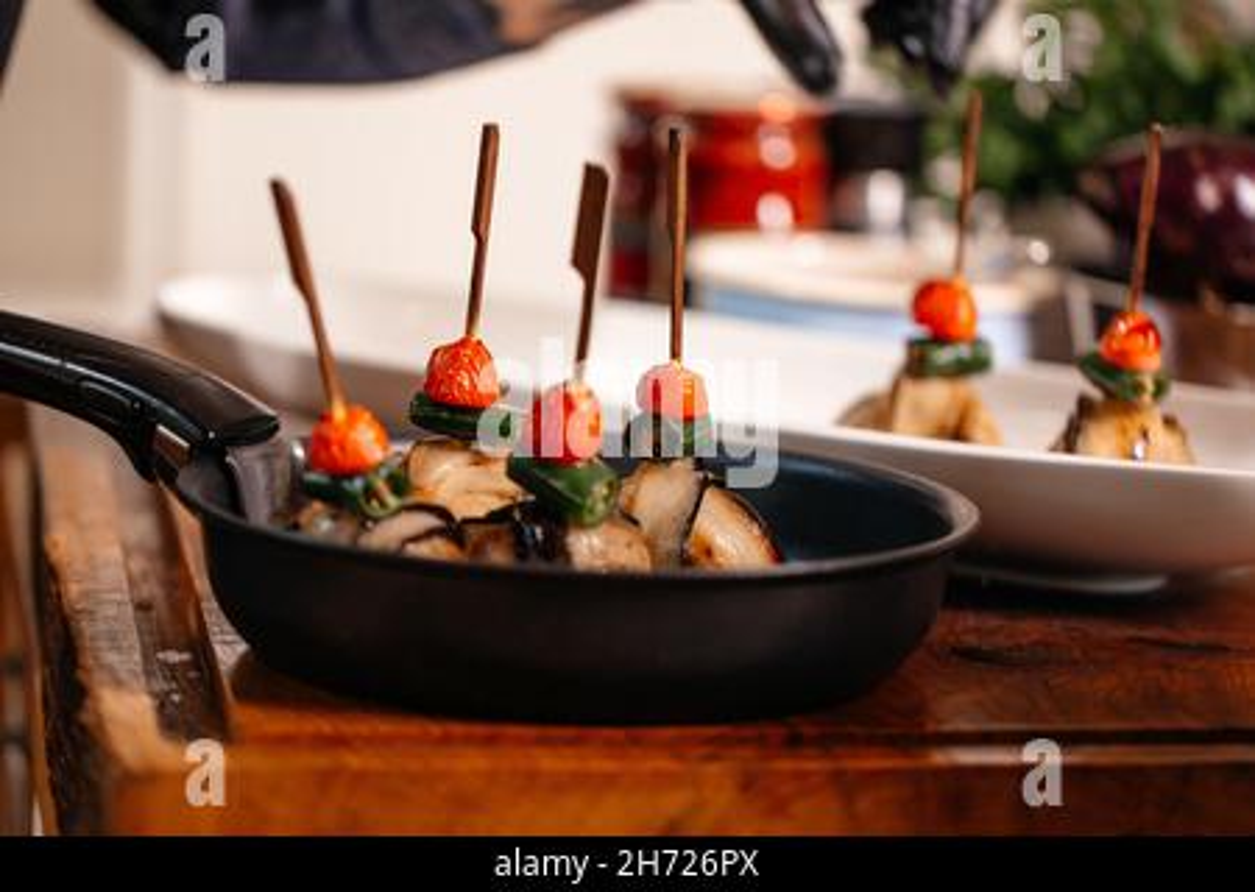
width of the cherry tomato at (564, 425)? 2.3 cm
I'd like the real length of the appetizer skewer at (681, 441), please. 12.4 cm
